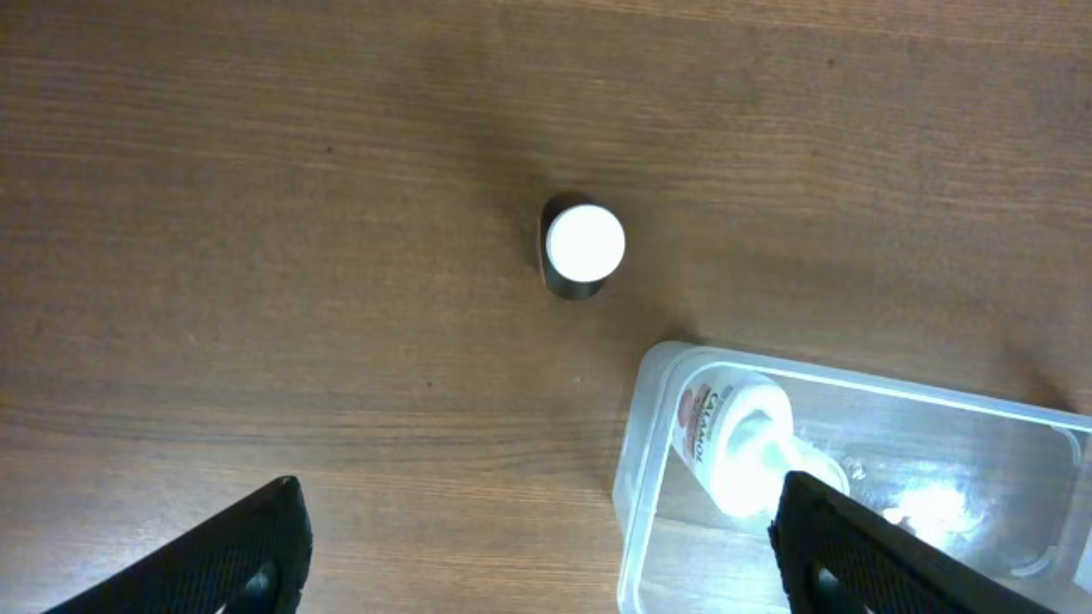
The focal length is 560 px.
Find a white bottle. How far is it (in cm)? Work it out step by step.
Pixel: (737, 446)
Opposite edges: (703, 485), (790, 419)
Apparent size = √((790 - 703)² + (485 - 419)²) = 109 px
Actual size ≈ 4.8 cm
Distance = focal length · actual size / apparent size = 560 · 4.8 / 109 = 24.7 cm
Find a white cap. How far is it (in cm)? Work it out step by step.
Pixel: (586, 236)
Opposite edges: (546, 243), (623, 243)
Apparent size = 623 - 546 = 77 px
Actual size ≈ 3.0 cm
Distance = focal length · actual size / apparent size = 560 · 3.0 / 77 = 21.8 cm
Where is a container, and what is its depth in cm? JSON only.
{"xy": [964, 463], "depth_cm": 34.9}
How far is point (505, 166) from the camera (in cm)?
32.4
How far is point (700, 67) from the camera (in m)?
0.323
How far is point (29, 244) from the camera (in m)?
0.318
